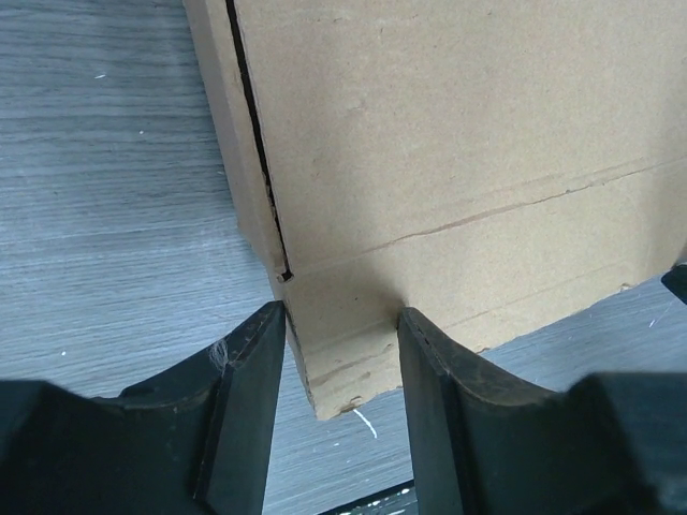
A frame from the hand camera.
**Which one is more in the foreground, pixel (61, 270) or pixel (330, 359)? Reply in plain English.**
That would be pixel (330, 359).

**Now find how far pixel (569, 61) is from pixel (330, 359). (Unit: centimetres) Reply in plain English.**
roughly 13.0 cm

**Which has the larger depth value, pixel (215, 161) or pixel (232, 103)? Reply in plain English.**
Pixel (215, 161), I'd say.

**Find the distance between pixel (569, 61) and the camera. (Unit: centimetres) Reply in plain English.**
I'd say 14.1 cm.

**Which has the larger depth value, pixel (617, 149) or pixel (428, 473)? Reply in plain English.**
Pixel (617, 149) is further.

